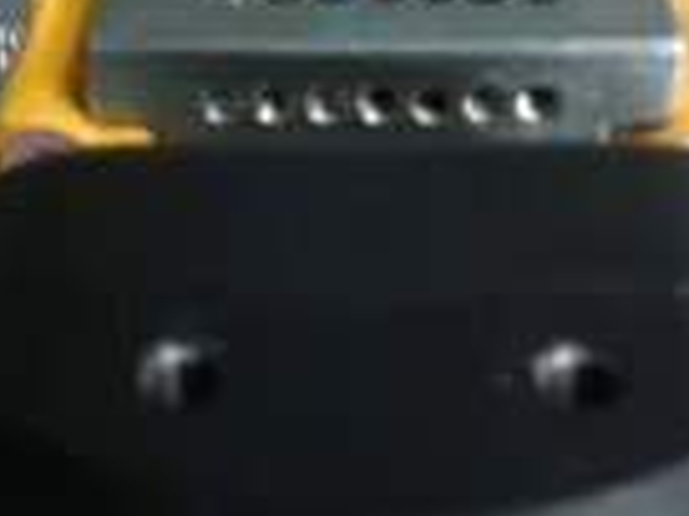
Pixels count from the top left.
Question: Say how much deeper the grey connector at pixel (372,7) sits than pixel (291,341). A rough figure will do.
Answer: Along the viewing axis, the grey connector at pixel (372,7) lies beyond pixel (291,341) by 5 cm.

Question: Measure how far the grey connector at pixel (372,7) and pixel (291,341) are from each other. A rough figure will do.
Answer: The vector from the grey connector at pixel (372,7) to pixel (291,341) has a length of 5 cm.

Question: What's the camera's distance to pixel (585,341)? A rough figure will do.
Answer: The distance from the camera to pixel (585,341) is 8 cm.

